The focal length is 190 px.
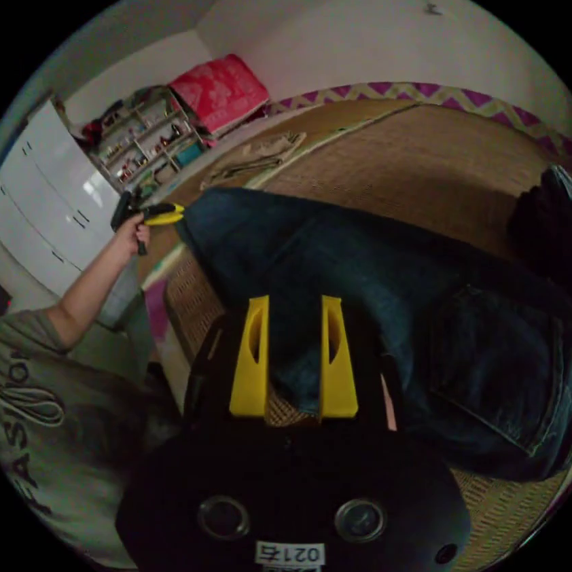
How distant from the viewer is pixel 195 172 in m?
1.407

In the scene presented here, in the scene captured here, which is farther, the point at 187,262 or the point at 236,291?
the point at 187,262

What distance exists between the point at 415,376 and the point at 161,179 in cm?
330.4

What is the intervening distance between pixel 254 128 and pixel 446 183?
2282mm

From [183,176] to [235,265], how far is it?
1.866 m

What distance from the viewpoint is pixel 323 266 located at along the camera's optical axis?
1.036 ft

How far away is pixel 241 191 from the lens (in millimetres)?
628

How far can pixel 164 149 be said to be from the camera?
2060 millimetres

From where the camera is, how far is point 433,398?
142 millimetres

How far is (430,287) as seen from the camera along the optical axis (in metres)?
0.219

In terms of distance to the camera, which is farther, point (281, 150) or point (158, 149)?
point (158, 149)

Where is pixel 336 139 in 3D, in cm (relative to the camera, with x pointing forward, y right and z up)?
(68.8, 20.7, 64.1)

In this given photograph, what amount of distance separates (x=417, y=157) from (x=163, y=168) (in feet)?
10.139

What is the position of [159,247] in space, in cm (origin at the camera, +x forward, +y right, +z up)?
(71.6, -53.7, 16.8)

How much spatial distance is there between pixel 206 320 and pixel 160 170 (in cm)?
301.7

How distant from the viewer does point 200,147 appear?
2273 mm

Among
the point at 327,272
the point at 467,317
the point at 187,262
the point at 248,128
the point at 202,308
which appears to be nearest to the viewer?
the point at 467,317

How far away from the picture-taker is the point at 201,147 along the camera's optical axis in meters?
2.254

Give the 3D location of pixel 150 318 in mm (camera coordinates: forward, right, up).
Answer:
(483, -398, -89)

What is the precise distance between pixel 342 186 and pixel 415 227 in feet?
0.807

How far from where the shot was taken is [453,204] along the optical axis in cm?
29.3

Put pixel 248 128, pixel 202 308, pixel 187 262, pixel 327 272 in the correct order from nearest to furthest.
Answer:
pixel 327 272
pixel 202 308
pixel 187 262
pixel 248 128

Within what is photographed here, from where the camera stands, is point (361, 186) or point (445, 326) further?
point (361, 186)
